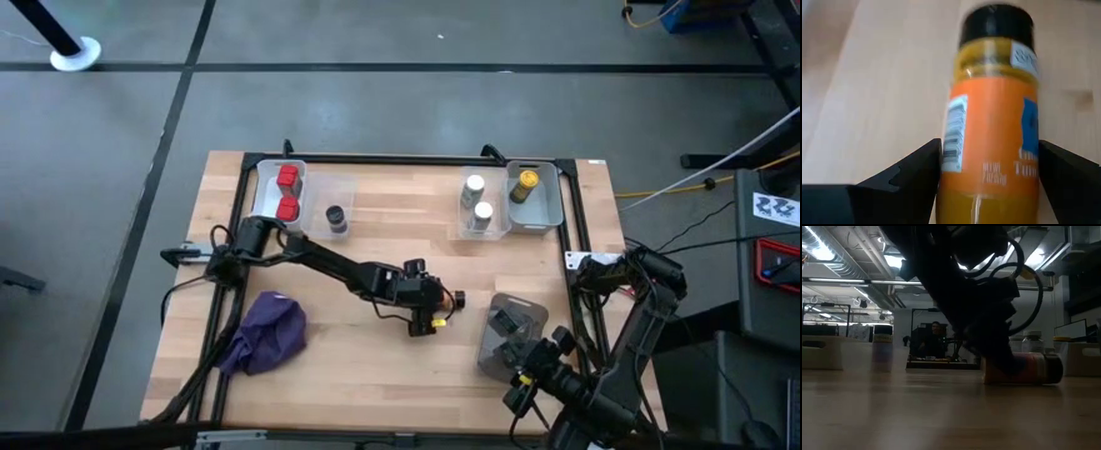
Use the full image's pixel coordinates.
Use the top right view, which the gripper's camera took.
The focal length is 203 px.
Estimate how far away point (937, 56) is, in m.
0.15
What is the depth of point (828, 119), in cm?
14.8
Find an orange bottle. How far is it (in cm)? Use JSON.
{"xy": [991, 136], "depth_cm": 8.4}
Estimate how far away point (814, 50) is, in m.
0.17
